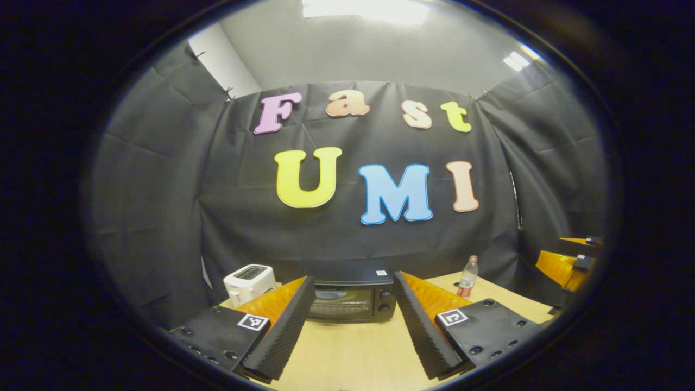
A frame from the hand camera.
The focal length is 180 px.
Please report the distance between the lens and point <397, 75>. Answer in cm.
178.4 cm
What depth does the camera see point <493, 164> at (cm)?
82.9 cm
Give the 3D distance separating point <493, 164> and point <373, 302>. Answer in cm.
115.8 cm
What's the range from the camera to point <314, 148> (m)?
0.876 m
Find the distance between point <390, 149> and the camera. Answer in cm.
87.5 cm
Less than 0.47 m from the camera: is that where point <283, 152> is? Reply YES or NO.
NO
